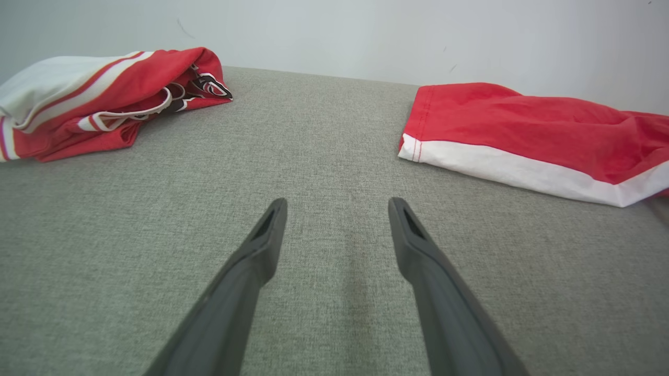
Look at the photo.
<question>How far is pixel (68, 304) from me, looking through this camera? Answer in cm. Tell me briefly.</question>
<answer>Roughly 12.0 cm from the viewpoint.</answer>
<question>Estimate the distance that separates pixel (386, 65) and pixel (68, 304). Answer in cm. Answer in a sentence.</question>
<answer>My estimate is 59.8 cm.</answer>
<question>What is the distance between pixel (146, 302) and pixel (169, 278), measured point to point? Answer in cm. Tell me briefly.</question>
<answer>Straight line: 1.5 cm.</answer>
